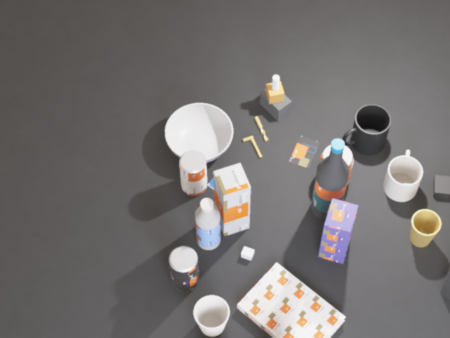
From where the picture was taken, the mug @ (370, 124) is about 8.2 feet away.
The distance from the camera to the block @ (247, 253) is 7.6 feet.
As far as I can tell, the box @ (232, 198) is 7.2 feet from the camera.
In this image, the depth of the spot at (140, 201) is roughly 7.9 feet.
Taking depth into account, the spot at (258, 139) and the mug @ (370, 124) are 1.0 feet apart.
